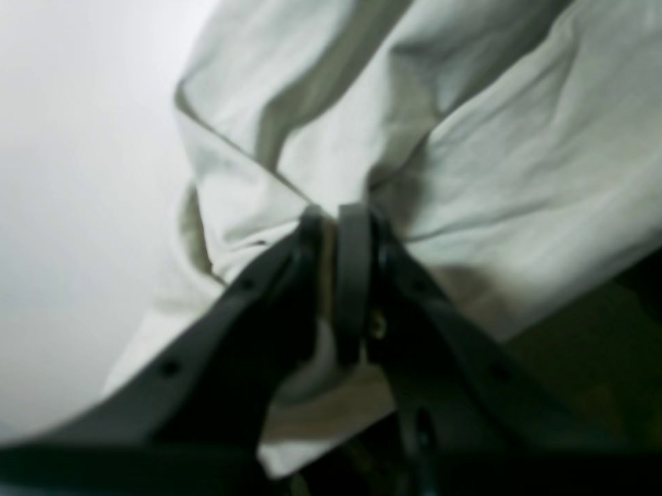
**Question:** In this image, which is closer: the t-shirt at column 507, row 137 or point column 8, row 399? Reply in plain English.
**Answer:** Should be the t-shirt at column 507, row 137.

**Question:** Tell which is farther away: point column 367, row 319 or point column 35, row 198. Reply in plain English.
**Answer:** Point column 35, row 198 is further away.

**Question:** Which object has the greater depth, point column 216, row 218 or point column 31, row 130? Reply in plain English.
**Answer:** That would be point column 31, row 130.

**Question:** Point column 474, row 126 to the t-shirt at column 507, row 137, how far? Reply in plain English.
**Answer:** Somewhere around 1.2cm.

**Question:** Please verify whether the lens is less than 20cm from point column 474, row 126.
**Answer:** Yes.

**Question:** What's the z-distance of point column 545, row 199 from the camera? Reply in plain English.
**Answer:** I'd say 13.2cm.

